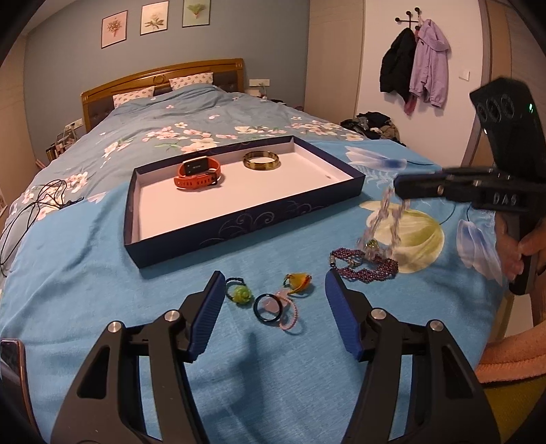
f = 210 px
**Which is nearer to us in this shot, the amber pendant @ (298, 281) or the dark blue tray @ (239, 222)?**
The amber pendant.

**Out of pixel (392, 221) and the green bead charm @ (240, 294), which one is the farther away?**
Pixel (392, 221).

**does the blue floral bedspread @ (102, 273) sit further than 9 cm away from the lens**
Yes.

**Let me know the depth of pixel (232, 276).**
17.3 cm.

**Is pixel (262, 287) farther from the camera than pixel (243, 231), or is it the other way around?**
Pixel (243, 231).

